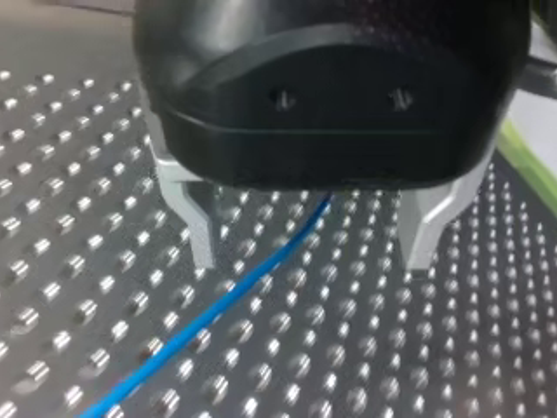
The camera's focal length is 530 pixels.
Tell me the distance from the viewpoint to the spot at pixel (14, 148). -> Around 22.8 cm
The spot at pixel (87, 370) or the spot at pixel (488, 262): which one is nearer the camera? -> The spot at pixel (87, 370)
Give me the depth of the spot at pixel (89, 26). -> Around 30.9 cm
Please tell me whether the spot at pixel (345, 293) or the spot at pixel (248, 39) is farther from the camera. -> The spot at pixel (345, 293)
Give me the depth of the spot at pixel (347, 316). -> Around 25.1 cm
